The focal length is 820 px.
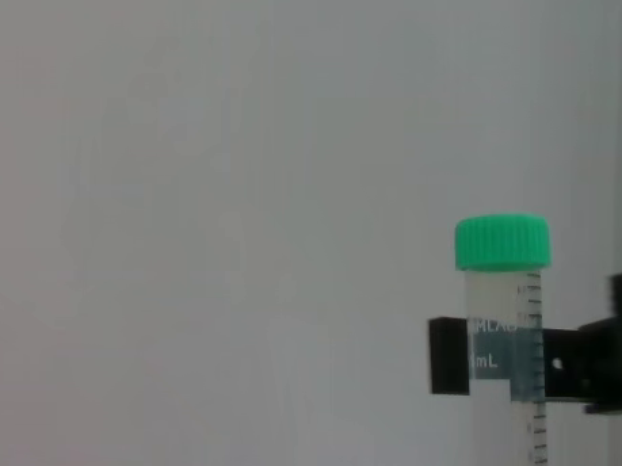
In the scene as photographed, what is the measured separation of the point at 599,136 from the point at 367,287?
554 millimetres

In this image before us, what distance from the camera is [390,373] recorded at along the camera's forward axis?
2.375 feet

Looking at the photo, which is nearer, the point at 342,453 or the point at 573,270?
the point at 342,453

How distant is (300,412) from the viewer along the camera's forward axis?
24.43 inches

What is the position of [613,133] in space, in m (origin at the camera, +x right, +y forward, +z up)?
(0.408, 1.130, 0.135)

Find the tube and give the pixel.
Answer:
[503, 398]

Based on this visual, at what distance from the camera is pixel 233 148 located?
561mm

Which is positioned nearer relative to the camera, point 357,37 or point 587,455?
point 357,37

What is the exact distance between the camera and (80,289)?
18.14 inches

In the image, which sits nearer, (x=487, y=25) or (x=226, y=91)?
(x=226, y=91)

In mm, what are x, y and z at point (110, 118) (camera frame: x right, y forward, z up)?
(-115, 478, 66)

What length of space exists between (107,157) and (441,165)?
0.393 meters

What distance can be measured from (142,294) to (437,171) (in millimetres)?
371

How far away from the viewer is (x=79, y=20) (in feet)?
1.515

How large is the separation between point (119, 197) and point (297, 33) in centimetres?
20.9

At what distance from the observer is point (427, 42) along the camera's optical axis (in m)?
0.762

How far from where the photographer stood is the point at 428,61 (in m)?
0.764

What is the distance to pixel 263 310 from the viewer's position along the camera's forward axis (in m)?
0.586
